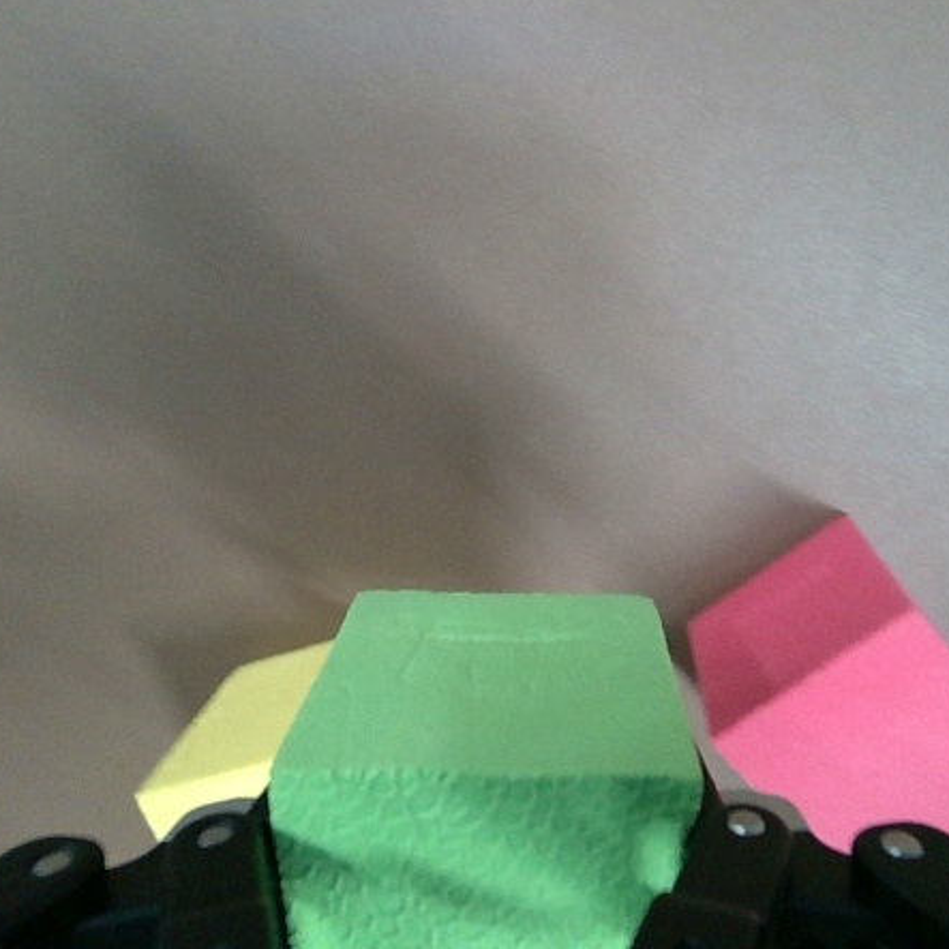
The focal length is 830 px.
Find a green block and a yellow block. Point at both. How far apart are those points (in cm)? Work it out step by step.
Green block: at (487, 782), depth ≈ 11.8 cm
Yellow block: at (219, 761), depth ≈ 21.7 cm
Offset in the image plane ≈ 8.7 cm
Depth offset = 21.7 - 11.8 = 9.9 cm
Total distance = √(offset in the image plane² + depth offset²) = √(8.7² + 9.9²) = 13.2 cm
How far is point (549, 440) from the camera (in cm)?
24.5
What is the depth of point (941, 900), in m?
0.095
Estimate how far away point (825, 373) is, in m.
0.235
